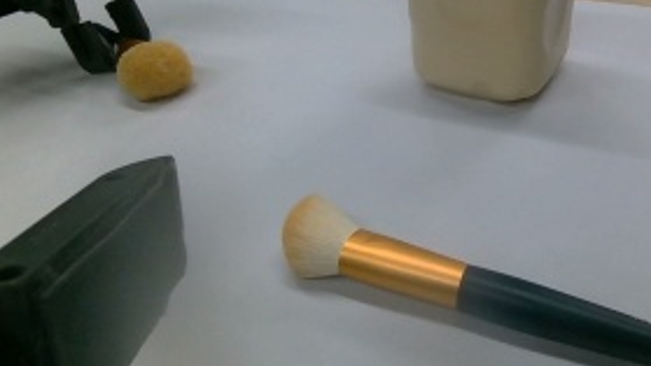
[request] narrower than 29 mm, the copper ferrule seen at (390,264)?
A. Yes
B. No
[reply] A
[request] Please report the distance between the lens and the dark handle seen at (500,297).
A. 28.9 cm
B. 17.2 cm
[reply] B
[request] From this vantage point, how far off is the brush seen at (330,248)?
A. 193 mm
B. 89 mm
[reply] A
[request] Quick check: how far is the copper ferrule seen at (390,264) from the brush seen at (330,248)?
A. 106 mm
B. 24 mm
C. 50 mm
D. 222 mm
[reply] B
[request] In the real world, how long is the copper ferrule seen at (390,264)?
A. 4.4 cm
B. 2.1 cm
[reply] A
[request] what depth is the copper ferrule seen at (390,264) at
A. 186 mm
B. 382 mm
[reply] A
